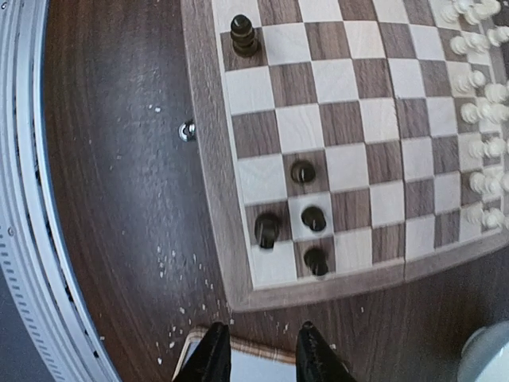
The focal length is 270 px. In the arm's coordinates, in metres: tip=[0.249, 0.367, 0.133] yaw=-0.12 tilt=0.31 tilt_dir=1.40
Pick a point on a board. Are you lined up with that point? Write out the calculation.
Board: at (345, 91)
Spot straight below the gripper: (259, 252)
Error right in the picture ≈ 0.062 m
Error up in the picture ≈ 0.112 m
Picture right, in the arm's axes = (cos(yaw), sin(yaw)) = (cos(-0.12), sin(-0.12)) = (0.993, -0.120)
Picture up, in the arm's axes = (-sin(yaw), cos(yaw)) = (0.120, 0.993)
Move = error right · picture right + error up · picture up = 0.062 · (0.993, -0.120) + 0.112 · (0.120, 0.993) = (0.075, 0.104) m
Target = tip + move = (0.249, 0.367) + (0.075, 0.104) = (0.324, 0.471) m
Distance to move = √(0.075² + 0.104²) = 0.128 m
Lined up (within 0.02 m)? 0.128 ≥ 0.02, so no
